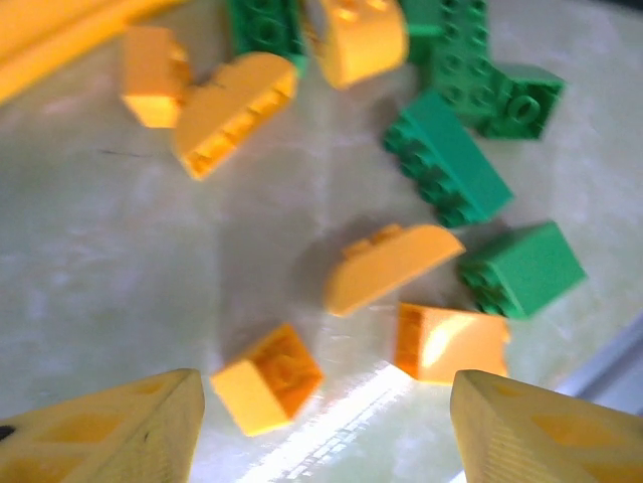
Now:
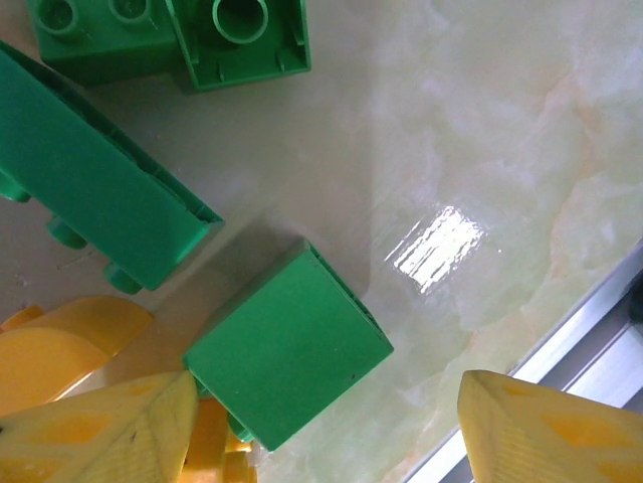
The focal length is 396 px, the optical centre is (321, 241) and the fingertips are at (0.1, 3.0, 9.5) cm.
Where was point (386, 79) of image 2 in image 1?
[565, 154]
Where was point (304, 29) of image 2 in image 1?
[546, 121]
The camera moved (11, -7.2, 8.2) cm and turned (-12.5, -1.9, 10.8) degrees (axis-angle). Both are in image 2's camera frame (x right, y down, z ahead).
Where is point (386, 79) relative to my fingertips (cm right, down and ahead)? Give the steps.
Match in image 1: (565, 154)
Lens distortion: small
With the camera's turn undone = (565, 154) rotated by (12.5, 1.9, -10.8) degrees = (575, 2)
Shift in x = 575 − 386 = 189 px
Pixels from centre = 575 − 321 = 254 px
Depth = (focal length × move right − pixels from centre × move ahead) ÷ shift = (396 × 11 − 254 × 8.2) ÷ 189 = (4356 − 2082.8) ÷ 189 = 2273.2 ÷ 189 = 12.0 cm
Right of the camera = (x − centre x) × depth ÷ focal length = (386 − 321) × 12.0 ÷ 396 = 2.0 cm
Down from the camera = (y − centre y) × depth ÷ focal length = (79 − 241) × 12.0 ÷ 396 = -4.9 cm
From the fingertips = (right, down, depth) − fingertips = (2.0, -4.9, 12.0) − (0.1, 3.0, 9.5) = (1.9, -7.9, 2.5) cm
Between the fingers? no
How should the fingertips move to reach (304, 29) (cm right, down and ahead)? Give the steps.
Match in image 1: (546, 121)
Lens distortion: small
With the camera's turn undone = (546, 121) rotated by (12.5, 1.9, -10.8) degrees = (551, -34)
Shift in x = 551 − 304 = 247 px
Pixels from centre = 551 − 321 = 230 px
Depth = (focal length × move right − pixels from centre × move ahead) ÷ shift = (396 × 11 − 230 × 8.2) ÷ 247 = (4356 − 1886) ÷ 247 = 2470 ÷ 247 = 10.0 cm
Right of the camera = (x − centre x) × depth ÷ focal length = (304 − 321) × 10.0 ÷ 396 = -0.4 cm
Down from the camera = (y − centre y) × depth ÷ focal length = (29 − 241) × 10.0 ÷ 396 = -5.4 cm
From the fingertips = (right, down, depth) − fingertips = (-0.4, -5.4, 10.0) − (0.1, 3.0, 9.5) = (-0.5, -8.4, 0.5) cm
Between the fingers? no
